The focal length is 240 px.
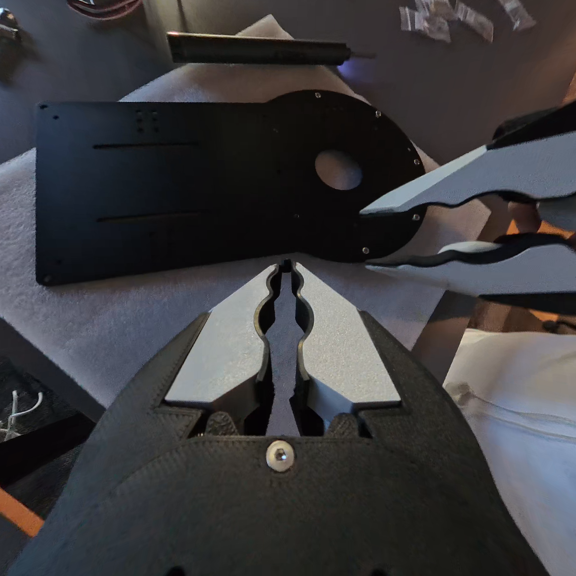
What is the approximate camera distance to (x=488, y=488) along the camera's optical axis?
1.92 inches

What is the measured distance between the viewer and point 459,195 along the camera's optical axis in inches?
4.81

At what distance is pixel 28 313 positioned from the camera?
13.3cm

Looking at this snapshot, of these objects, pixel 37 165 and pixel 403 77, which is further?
pixel 403 77

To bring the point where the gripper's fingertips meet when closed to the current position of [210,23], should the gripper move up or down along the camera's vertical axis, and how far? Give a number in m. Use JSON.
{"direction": "up", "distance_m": 0.224}

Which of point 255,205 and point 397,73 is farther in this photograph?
point 397,73

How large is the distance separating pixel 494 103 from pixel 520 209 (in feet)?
0.731

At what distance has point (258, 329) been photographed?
0.087 m

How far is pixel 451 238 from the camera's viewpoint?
211mm

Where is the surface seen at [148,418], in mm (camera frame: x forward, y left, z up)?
(61, 35, -33)

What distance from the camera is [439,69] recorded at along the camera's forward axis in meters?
0.272

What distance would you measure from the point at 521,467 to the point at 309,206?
0.226 metres

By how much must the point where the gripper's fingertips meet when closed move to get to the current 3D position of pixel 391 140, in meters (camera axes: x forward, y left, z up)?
(0.060, -0.092, 0.115)

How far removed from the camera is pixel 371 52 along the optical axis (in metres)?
0.255

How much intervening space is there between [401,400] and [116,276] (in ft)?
0.524

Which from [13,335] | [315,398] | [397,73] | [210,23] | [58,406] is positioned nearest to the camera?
[315,398]

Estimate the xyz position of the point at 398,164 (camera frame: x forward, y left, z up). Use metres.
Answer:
(0.207, -0.095, 0.106)

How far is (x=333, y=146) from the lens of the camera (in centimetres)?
19.9

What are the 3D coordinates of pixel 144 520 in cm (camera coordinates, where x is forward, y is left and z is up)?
(4.2, 2.5, -4.1)

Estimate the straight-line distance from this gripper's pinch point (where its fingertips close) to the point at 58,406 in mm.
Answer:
1288

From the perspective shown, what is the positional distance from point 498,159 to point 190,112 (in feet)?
0.651

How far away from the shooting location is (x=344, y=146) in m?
0.201

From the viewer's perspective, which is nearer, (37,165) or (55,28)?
(37,165)

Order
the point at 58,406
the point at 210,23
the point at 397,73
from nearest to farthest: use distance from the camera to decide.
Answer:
the point at 210,23 < the point at 397,73 < the point at 58,406

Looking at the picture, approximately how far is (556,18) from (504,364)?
0.543 metres

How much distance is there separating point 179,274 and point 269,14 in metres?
0.279

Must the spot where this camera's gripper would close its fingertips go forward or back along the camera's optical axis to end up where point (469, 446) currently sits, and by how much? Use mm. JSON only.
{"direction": "back", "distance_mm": 98}
